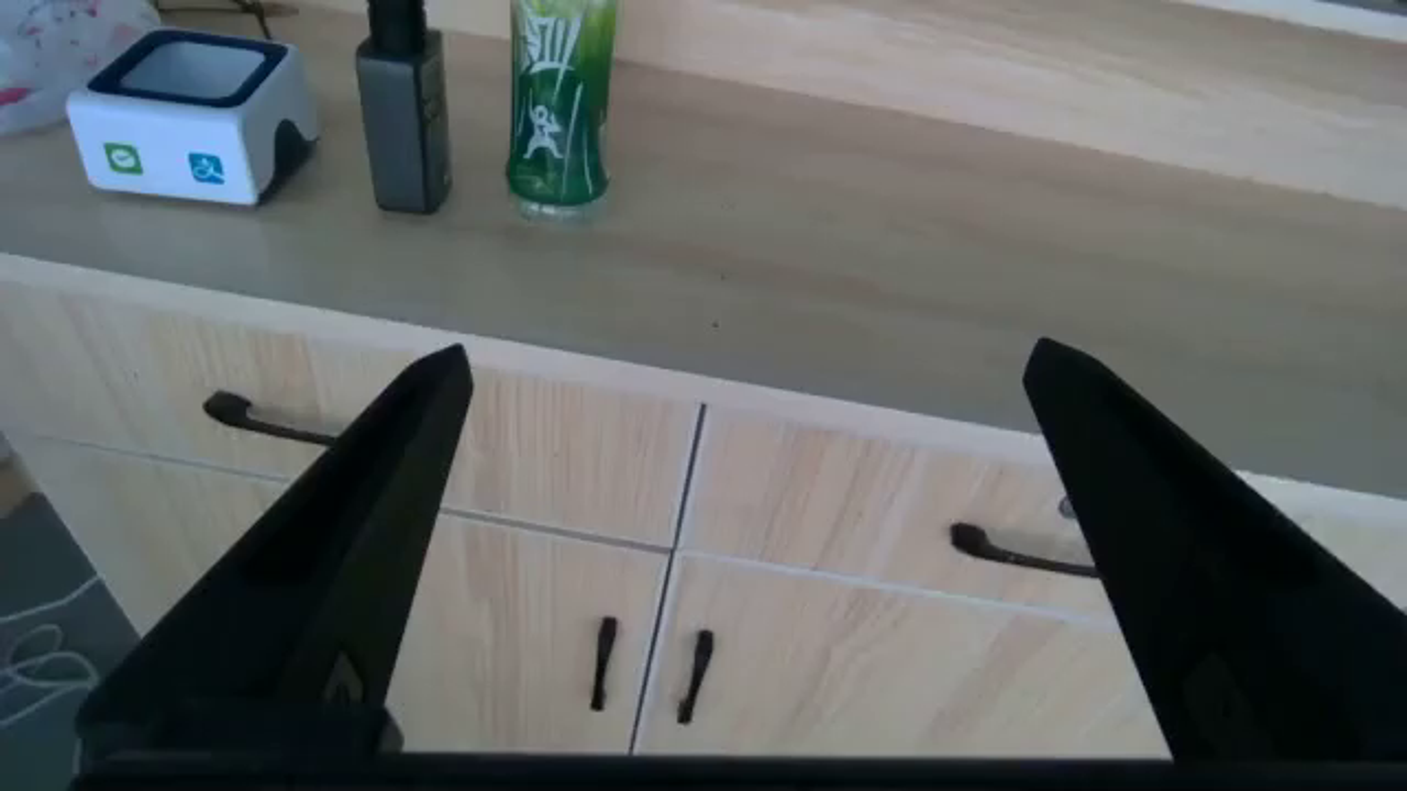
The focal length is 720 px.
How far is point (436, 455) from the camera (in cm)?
10.9
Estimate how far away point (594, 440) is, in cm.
43.6
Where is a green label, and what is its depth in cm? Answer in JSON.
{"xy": [559, 110], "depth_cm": 43.7}
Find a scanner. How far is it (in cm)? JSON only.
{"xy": [187, 121], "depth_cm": 41.5}
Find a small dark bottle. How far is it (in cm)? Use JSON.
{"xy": [405, 121], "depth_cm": 42.6}
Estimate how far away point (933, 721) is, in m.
0.678
